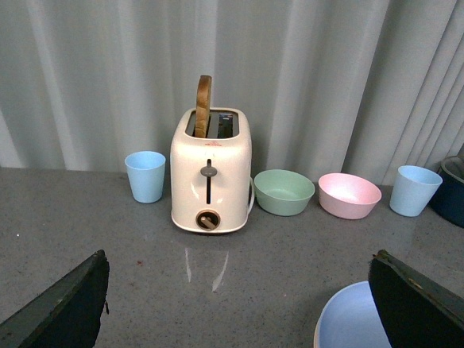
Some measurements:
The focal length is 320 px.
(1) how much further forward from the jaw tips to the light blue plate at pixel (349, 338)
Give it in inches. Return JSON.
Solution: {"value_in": 6.6}
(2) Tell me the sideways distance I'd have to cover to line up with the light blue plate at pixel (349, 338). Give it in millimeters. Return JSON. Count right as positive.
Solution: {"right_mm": 163}
